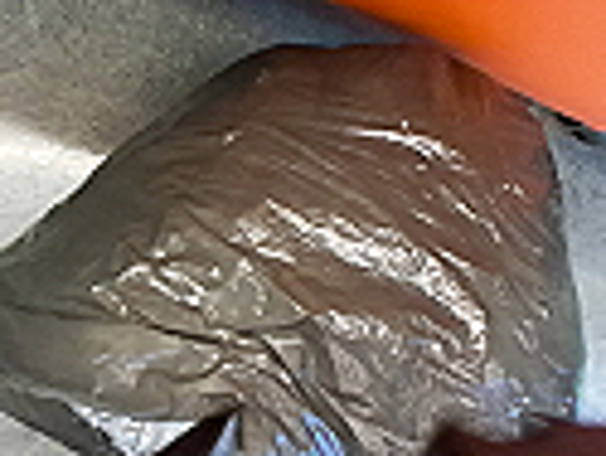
In this image, the depth of the spot at pixel 249,332 is roughly 14.2 cm.
Ranking the bag at 370,244 and the spot at pixel 26,118 by depth, the farther comes out as the spot at pixel 26,118.
The scene depth at the spot at pixel 336,405 is 14.1 cm.
The spot at pixel 414,346 lies at roughly 15.9 cm from the camera.
